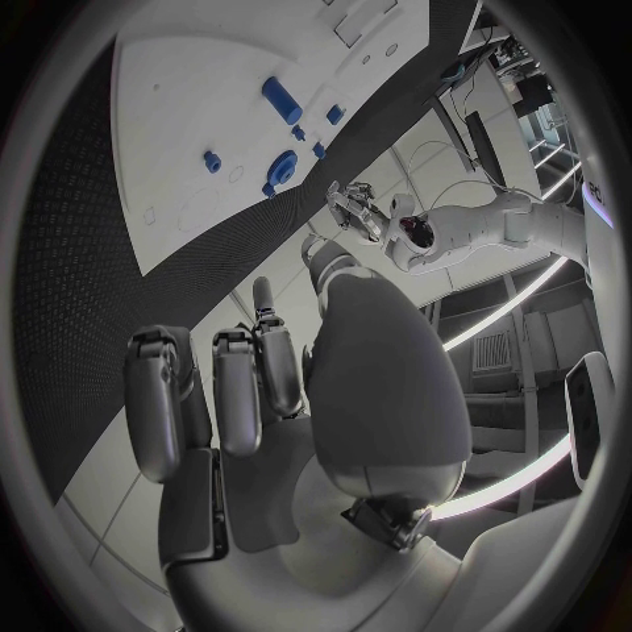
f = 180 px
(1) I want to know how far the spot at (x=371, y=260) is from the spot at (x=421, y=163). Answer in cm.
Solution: Measured in 3D, the distance from the spot at (x=371, y=260) to the spot at (x=421, y=163) is 77.9 cm.
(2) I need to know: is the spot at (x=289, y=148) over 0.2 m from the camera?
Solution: Yes.
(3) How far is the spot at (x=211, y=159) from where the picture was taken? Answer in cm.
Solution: From the lens, the spot at (x=211, y=159) is about 11.9 cm away.
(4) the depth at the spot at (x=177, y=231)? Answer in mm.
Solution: Measured from the camera, the spot at (x=177, y=231) is 182 mm away.
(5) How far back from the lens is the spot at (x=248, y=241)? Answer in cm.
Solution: The spot at (x=248, y=241) has a depth from the camera of 49.6 cm.
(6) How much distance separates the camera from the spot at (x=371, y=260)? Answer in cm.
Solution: The camera is separated from the spot at (x=371, y=260) by 146.1 cm.
